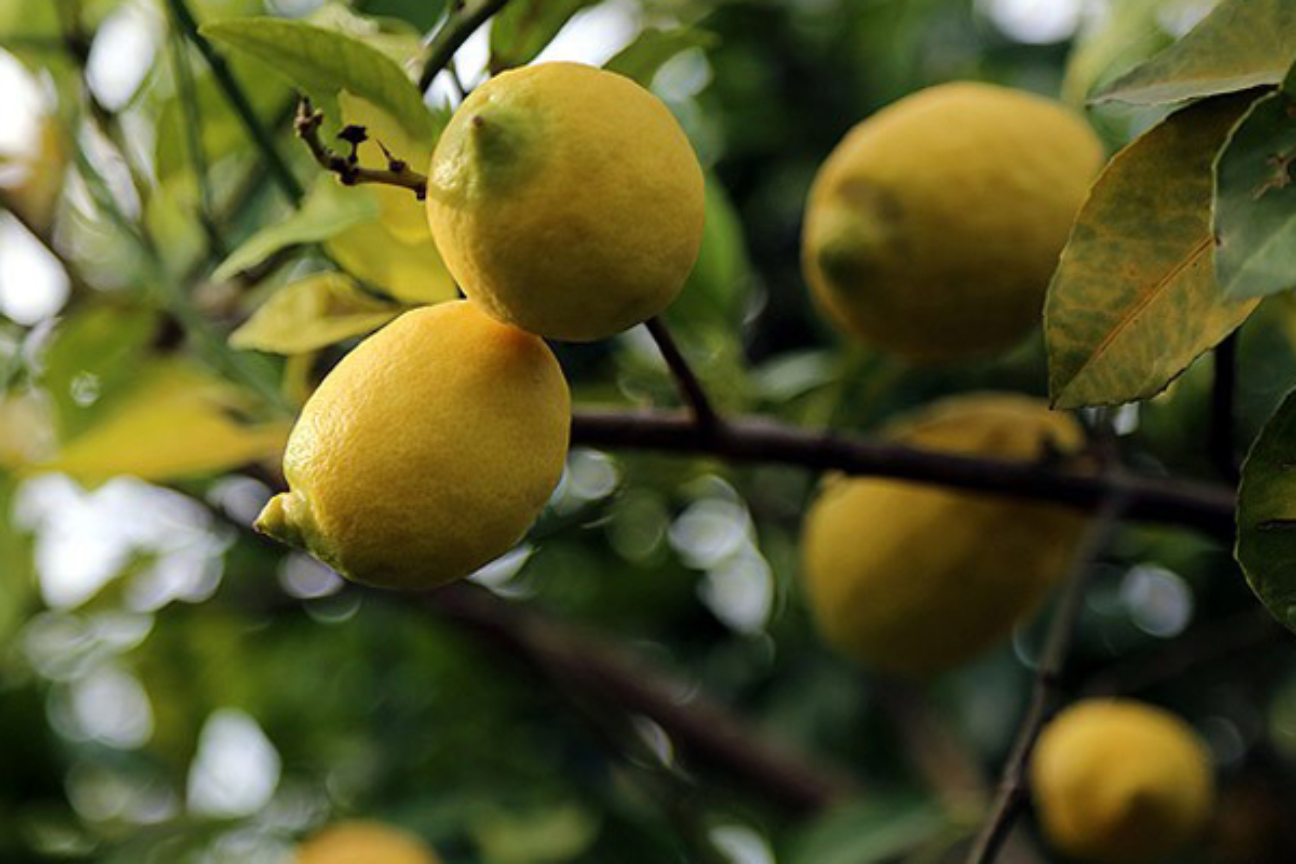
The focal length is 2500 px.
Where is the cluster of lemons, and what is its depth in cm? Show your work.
Location: (482, 361)
Endpoints: (348, 577), (638, 85)
Size in the image = sqrt((638 - 348)^2 + (577 - 85)^2) = 571 px
Actual size ≈ 12.5 cm
Distance from the camera = focal length * actual size / size in the image = 2500 * 12.5 / 571 = 54.7 cm
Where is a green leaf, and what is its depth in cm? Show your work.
Location: (1143, 266)
Endpoints: (1094, 405), (1202, 102)
Size in the image = sqrt((1202 - 1094)^2 + (405 - 102)^2) = 322 px
Actual size ≈ 7.2 cm
Distance from the camera = focal length * actual size / size in the image = 2500 * 7.2 / 322 = 55.9 cm
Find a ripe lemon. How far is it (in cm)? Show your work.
Location: (424, 450)
Endpoints: (307, 549), (547, 346)
Size in the image = sqrt((547 - 307)^2 + (549 - 346)^2) = 314 px
Actual size ≈ 6.9 cm
Distance from the camera = focal length * actual size / size in the image = 2500 * 6.9 / 314 = 54.9 cm
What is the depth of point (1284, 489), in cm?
54.4
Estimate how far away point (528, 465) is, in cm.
55.3
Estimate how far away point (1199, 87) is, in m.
0.545
